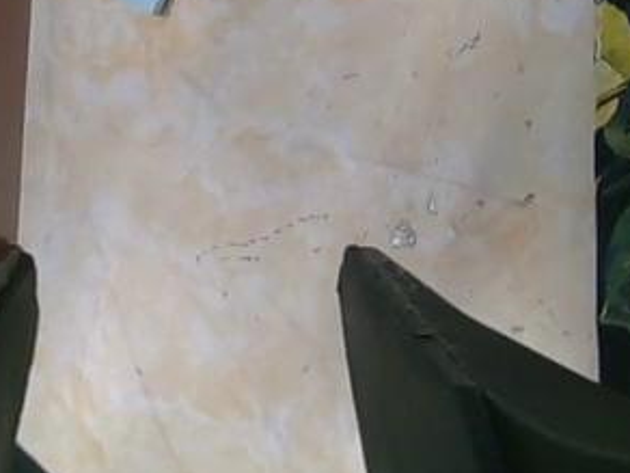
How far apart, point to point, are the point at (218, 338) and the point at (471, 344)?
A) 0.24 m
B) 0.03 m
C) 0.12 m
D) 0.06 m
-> A) 0.24 m
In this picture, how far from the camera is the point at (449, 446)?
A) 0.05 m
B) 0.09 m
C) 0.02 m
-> B) 0.09 m
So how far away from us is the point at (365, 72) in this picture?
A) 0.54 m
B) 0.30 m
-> B) 0.30 m
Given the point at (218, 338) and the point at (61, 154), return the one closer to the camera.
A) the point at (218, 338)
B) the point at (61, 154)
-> A) the point at (218, 338)
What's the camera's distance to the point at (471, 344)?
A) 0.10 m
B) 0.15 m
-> A) 0.10 m
